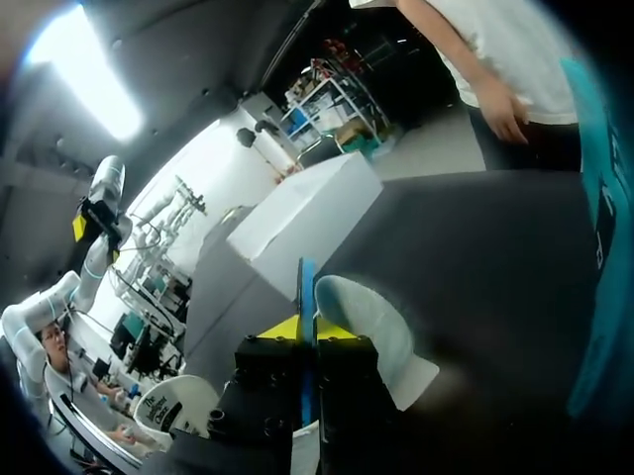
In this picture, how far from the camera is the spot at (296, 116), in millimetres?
3942 millimetres
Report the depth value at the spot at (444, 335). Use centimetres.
14.2 centimetres
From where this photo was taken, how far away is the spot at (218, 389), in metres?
0.277 metres
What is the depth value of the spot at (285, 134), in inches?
177.7 inches
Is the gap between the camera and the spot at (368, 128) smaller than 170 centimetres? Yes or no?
no
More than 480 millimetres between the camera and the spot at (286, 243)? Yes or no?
no
